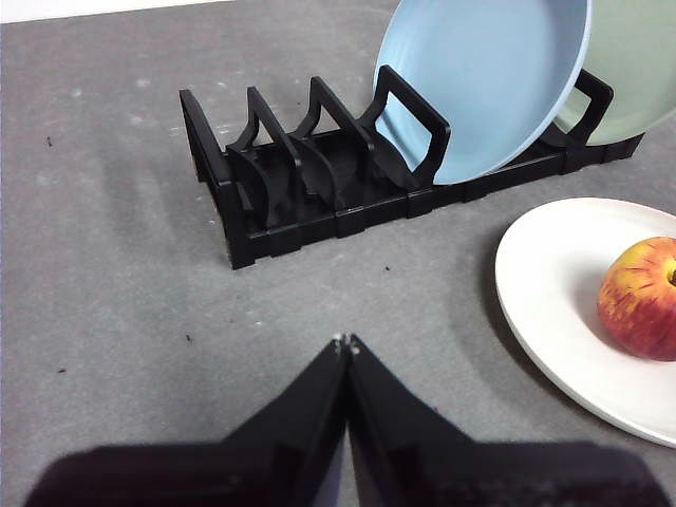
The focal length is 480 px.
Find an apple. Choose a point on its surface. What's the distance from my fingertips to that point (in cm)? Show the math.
Where the fingertips would meet: pixel (346, 351), depth: about 13.3 cm
Apple: pixel (637, 295), depth: about 28.6 cm
Forward = object depth - fingertip depth = 28.6 - 13.3 = 15.3 cm
Right of the fingertips: about 17.2 cm
Down from the fingertips: about -0.3 cm
Straight-line distance = sqrt(forward^2 + right^2 + down^2) = sqrt(15.3^2 + 17.2^2 + (-0.3)^2) = 23.0 cm
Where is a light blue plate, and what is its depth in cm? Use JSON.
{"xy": [496, 63], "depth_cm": 38.0}
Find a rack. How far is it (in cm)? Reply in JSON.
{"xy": [261, 203], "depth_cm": 36.8}
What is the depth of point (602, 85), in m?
0.420
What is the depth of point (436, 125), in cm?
36.3
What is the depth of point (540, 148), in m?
0.444
